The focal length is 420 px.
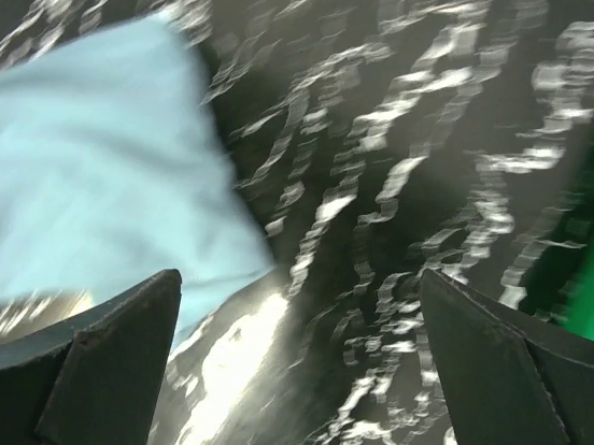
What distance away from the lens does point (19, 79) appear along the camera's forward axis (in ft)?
1.122

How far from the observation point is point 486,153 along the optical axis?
37.7cm

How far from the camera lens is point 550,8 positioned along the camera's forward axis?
38.4cm

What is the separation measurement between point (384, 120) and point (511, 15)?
0.156 metres

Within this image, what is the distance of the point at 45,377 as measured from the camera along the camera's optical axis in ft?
0.236

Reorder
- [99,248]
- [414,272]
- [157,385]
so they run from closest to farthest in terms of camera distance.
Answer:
1. [157,385]
2. [99,248]
3. [414,272]

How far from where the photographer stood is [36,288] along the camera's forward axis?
13.75 inches

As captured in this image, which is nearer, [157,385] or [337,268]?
[157,385]

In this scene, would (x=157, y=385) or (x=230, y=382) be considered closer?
(x=157, y=385)

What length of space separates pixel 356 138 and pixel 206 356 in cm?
23.5

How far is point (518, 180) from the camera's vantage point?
14.77 inches

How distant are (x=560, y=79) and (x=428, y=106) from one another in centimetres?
12.5

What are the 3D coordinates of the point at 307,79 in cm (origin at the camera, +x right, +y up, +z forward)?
(0.9, 13.1, 38.3)

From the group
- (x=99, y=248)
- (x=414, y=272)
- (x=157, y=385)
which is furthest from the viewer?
(x=414, y=272)

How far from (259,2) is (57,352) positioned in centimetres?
38.3

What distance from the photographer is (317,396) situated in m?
0.367

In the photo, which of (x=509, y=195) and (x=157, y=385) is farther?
(x=509, y=195)

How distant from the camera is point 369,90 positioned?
38.1 cm

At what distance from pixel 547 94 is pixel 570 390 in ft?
1.286

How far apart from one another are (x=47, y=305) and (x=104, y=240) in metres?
0.093

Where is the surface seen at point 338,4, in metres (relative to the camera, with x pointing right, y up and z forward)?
(0.038, 0.201, 0.386)

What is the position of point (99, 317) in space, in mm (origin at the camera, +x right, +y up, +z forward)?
(-46, -22, 99)

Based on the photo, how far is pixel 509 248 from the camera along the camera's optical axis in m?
0.372
